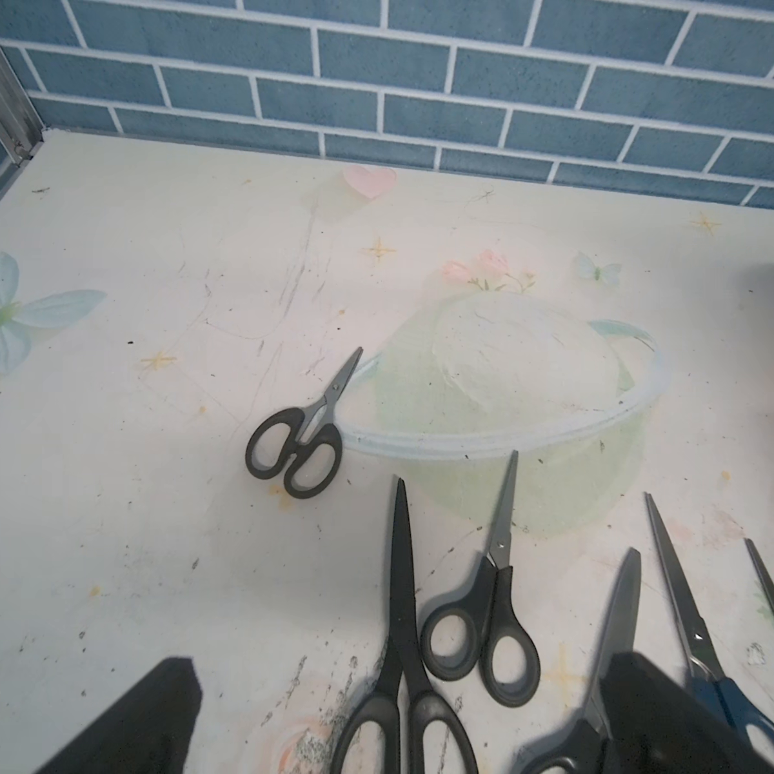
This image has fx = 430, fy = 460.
**Question:** Lateral shift needed to align the end effector with the large black scissors at x=377, y=711?
**Answer:** left: 0.011 m

**Question:** In the approach direction, what's the distance between the fingertips and the large black scissors at x=377, y=711?
**Answer:** 0.066 m

